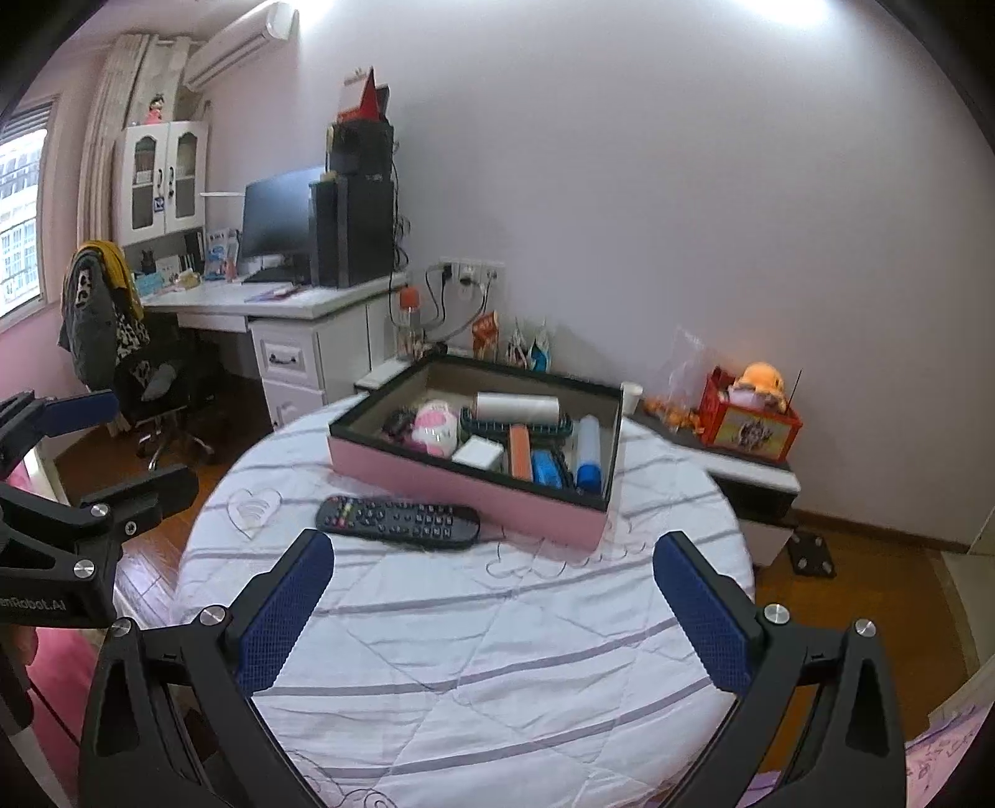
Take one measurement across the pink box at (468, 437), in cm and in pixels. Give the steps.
Actual size ~ 29.0 cm
Opposite edges: (350, 409), (612, 471)
Apparent size = sqrt((612 - 350)**2 + (471 - 409)**2) = 269 px
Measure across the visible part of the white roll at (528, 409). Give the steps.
Actual size ~ 9.9 cm
Opposite edges: (475, 406), (559, 411)
Apparent size = sqrt((559 - 475)**2 + (411 - 406)**2) = 84 px
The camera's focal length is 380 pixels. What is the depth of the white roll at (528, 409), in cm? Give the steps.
Depth = focal length * actual size / apparent size = 380 * 9.9 / 84 = 44.8 cm
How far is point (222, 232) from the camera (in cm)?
151.0
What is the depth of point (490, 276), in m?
1.261
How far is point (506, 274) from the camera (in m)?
1.240
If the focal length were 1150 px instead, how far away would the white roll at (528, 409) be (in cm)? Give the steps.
Depth = focal length * actual size / apparent size = 1150 * 9.9 / 84 = 135.5 cm
